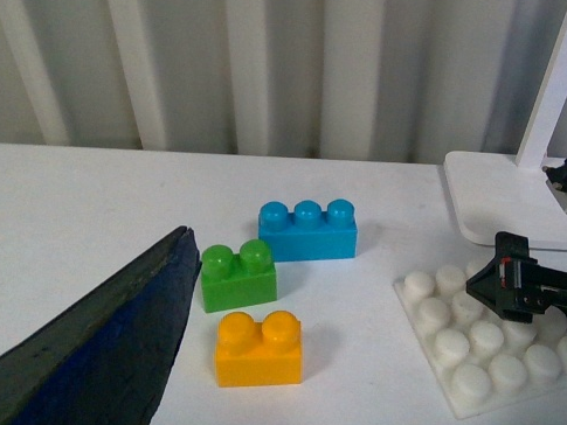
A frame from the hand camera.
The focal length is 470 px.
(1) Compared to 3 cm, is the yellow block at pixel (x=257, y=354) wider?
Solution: yes
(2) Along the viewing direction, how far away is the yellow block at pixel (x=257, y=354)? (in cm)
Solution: Approximately 33.9 cm.
